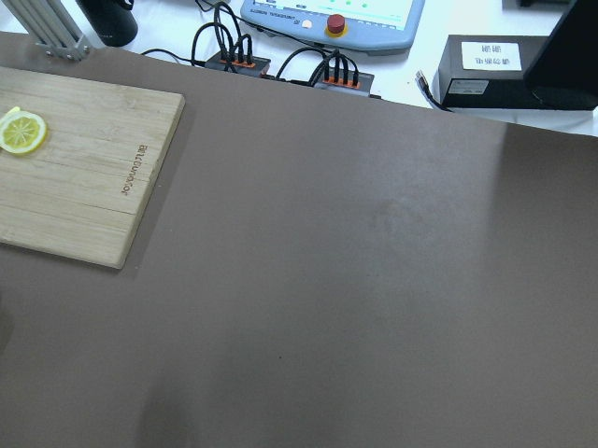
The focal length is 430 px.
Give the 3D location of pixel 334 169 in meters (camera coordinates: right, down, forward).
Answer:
(0.042, -0.066, 0.530)

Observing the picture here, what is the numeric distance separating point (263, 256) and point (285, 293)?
0.051 metres

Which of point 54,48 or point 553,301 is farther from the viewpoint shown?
point 54,48

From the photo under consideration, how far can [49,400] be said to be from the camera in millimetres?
456

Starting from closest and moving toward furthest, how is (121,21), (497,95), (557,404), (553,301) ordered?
(557,404), (553,301), (497,95), (121,21)

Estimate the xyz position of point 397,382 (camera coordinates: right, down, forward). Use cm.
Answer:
(9.9, 16.2, 43.8)

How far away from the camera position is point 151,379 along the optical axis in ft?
1.497

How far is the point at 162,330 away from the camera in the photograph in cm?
47.4

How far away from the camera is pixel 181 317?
47.8 centimetres

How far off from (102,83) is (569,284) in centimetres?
62.2

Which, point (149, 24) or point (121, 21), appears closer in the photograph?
point (121, 21)

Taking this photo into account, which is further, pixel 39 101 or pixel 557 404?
pixel 39 101

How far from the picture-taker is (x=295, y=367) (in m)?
0.451

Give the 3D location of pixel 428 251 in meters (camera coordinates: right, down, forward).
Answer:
(0.144, 0.032, 0.485)

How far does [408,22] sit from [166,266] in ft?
1.751

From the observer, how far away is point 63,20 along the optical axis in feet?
1.853

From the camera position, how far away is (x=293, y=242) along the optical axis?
0.500 metres

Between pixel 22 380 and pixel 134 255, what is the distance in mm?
174

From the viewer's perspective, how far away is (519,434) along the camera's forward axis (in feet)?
1.356

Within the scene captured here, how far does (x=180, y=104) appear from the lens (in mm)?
565

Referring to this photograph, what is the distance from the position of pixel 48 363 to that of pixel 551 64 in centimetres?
65.5

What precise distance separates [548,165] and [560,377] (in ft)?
0.787

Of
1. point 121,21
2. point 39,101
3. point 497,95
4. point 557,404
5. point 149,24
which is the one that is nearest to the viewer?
point 557,404
